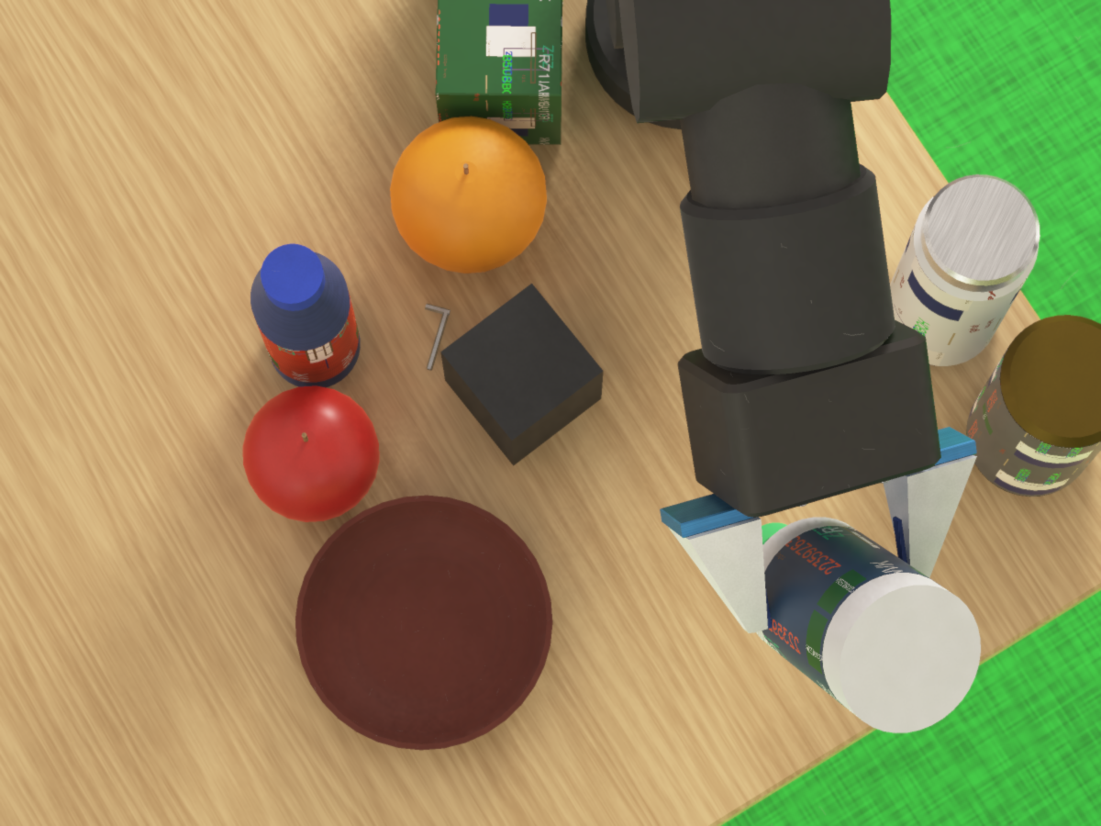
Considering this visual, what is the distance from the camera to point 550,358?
4.630 feet

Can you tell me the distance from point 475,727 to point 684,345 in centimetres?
23.2

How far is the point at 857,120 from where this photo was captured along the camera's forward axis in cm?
150.3

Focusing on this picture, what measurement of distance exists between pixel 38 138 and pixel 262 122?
0.394ft

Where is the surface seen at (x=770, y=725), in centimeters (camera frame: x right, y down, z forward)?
(11.2, 15.9, 142.6)

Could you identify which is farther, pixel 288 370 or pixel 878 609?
pixel 288 370

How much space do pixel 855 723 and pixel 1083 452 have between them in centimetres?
18.7

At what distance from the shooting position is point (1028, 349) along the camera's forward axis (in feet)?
4.418

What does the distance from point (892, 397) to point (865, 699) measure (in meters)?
0.112

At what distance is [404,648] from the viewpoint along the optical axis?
1.432 meters

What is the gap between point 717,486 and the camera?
105.5 cm

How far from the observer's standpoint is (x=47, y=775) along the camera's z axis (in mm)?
1421

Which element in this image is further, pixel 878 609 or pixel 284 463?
pixel 284 463

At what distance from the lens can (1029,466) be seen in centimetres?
138.9

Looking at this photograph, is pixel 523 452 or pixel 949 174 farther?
pixel 949 174

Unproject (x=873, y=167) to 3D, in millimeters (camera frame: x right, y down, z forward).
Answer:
(173, -131, 1497)

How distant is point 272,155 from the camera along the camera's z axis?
1.498 metres
